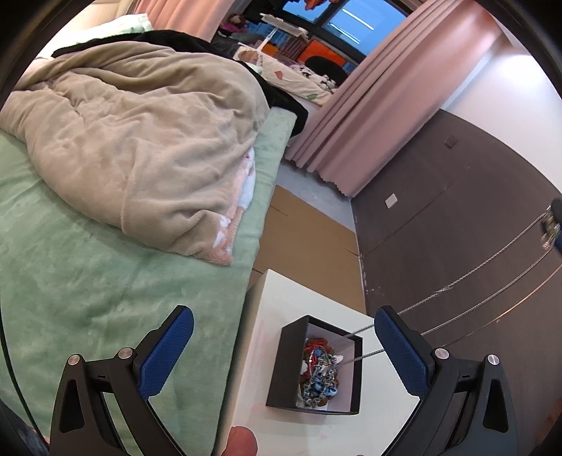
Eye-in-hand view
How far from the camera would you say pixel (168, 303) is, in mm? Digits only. 224
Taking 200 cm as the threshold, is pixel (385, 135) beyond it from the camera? no
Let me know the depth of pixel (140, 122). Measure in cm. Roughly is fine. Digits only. 27
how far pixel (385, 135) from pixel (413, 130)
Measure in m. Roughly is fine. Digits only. 0.24
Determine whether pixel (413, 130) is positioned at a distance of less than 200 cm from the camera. yes
